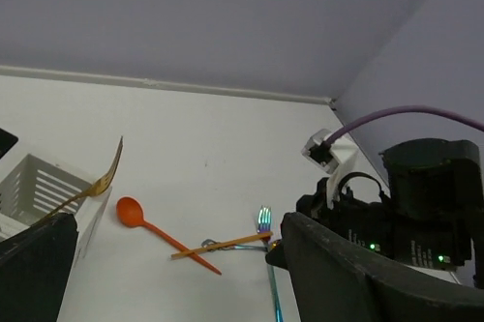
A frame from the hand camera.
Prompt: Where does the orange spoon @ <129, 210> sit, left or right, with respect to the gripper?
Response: Left.

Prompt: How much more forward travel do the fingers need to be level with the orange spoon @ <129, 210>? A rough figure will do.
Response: 8 in.

